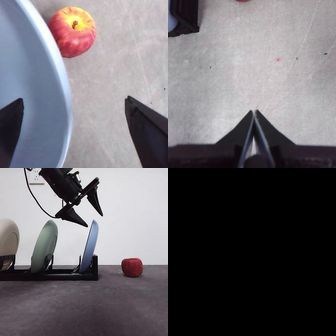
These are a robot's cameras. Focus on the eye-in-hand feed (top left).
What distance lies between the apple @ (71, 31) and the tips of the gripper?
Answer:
21.1 centimetres.
